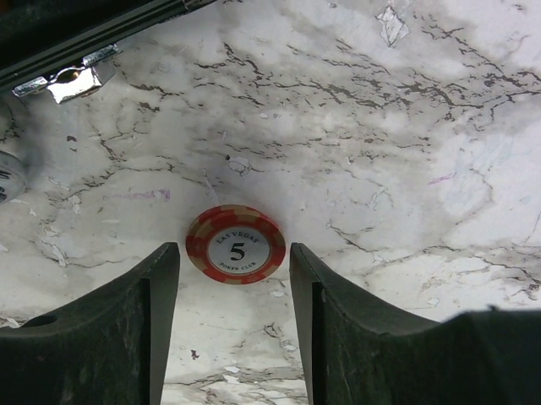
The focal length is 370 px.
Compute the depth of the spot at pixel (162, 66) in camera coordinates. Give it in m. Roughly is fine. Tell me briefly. Somewhere near 0.12 m.
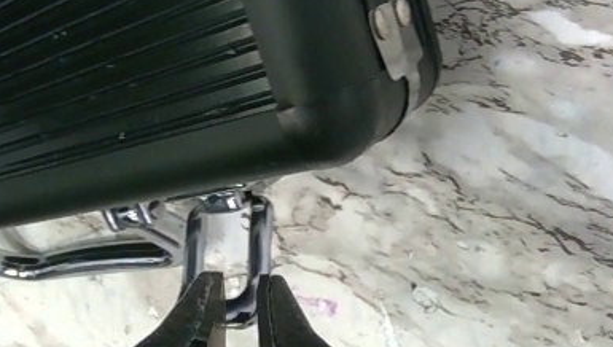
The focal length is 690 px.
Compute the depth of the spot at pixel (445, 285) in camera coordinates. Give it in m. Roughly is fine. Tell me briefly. Somewhere near 0.20 m.
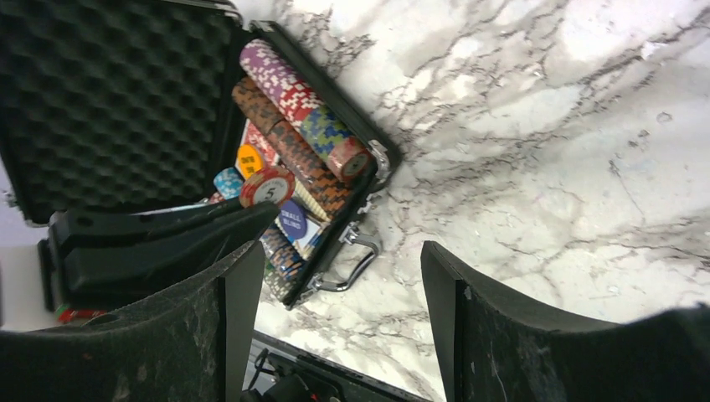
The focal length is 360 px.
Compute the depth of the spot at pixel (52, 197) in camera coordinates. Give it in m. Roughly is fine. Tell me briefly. Somewhere near 0.42 m.
